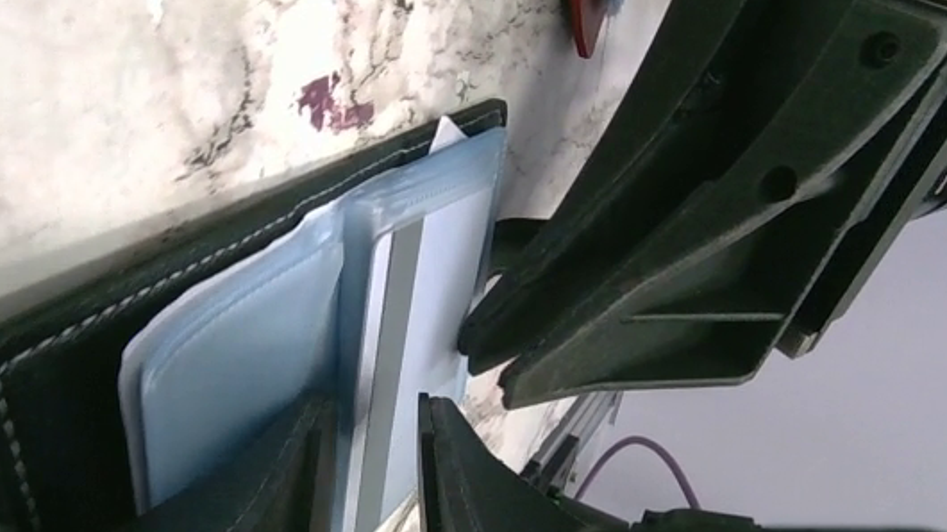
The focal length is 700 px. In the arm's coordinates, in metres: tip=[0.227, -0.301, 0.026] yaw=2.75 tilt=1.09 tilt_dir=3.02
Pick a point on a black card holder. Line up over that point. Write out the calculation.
Black card holder: pixel (36, 377)
Where the gripper would land: (361, 406)
Offset right in the picture ≈ -0.059 m
Offset up in the picture ≈ 0.050 m
Picture right, in the arm's axes = (cos(yaw), sin(yaw)) = (cos(2.75), sin(2.75)) = (-0.924, 0.382)
Picture up, in the arm's axes = (-sin(yaw), cos(yaw)) = (-0.382, -0.924)
Move = offset right × picture right + offset up × picture up = -0.059 × (-0.924, 0.382) + 0.050 × (-0.382, -0.924) = (0.035, -0.069) m
Target = tip + move = (0.227, -0.301) + (0.035, -0.069) = (0.262, -0.370) m
Length of the move = √(0.035² + (-0.069)²) = 0.077 m
Lined up to begin with (within 0.02 m)? 0.077 ≥ 0.02, so no
